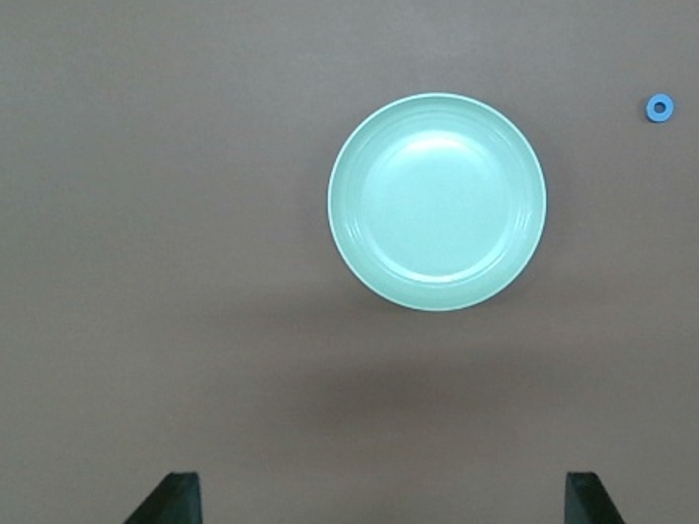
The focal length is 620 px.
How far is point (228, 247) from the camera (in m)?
0.590
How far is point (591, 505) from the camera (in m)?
0.130
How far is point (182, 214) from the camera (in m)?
0.584
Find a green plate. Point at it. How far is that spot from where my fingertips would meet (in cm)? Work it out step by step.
Where the fingertips would meet: pixel (385, 485), depth ≈ 16.4 cm
Green plate: pixel (438, 188), depth ≈ 57.9 cm
Forward = object depth − fingertip depth = 57.9 − 16.4 = 41.5 cm
Right of the fingertips ≈ 2.4 cm
Down from the fingertips ≈ -12.2 cm
Distance = √(forward² + right² + down²) = √(41.5² + 2.4² + (-12.2)²) = 43.3 cm
